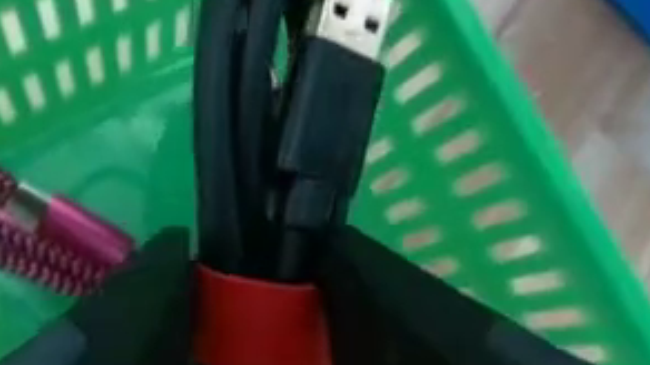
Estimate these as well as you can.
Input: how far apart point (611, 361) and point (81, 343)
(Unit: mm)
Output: about 97mm
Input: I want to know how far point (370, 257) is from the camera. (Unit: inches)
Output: about 3.7in
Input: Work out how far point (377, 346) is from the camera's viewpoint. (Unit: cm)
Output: about 8.4cm
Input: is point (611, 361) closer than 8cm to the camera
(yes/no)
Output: no
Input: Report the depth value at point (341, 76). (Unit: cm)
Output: about 10.1cm
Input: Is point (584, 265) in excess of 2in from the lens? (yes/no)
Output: yes
